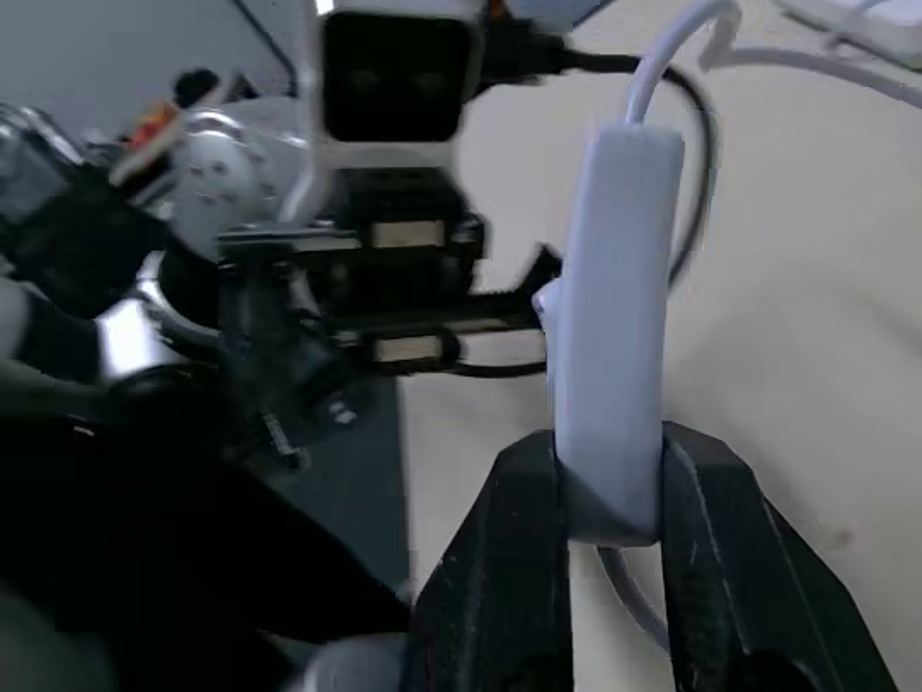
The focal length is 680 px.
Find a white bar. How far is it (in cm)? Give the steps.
Location: (610, 363)
Opposite edges: (594, 540), (620, 127)
Size in pixels = √((620 - 594)² + (540 - 127)²) = 414 px
Physical size ≈ 5.7 cm
Depth = focal length × physical size / size in pixels = 680 × 5.7 / 414 = 9.4 cm
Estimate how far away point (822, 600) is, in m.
0.063
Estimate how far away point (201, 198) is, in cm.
26.0
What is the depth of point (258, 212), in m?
0.258
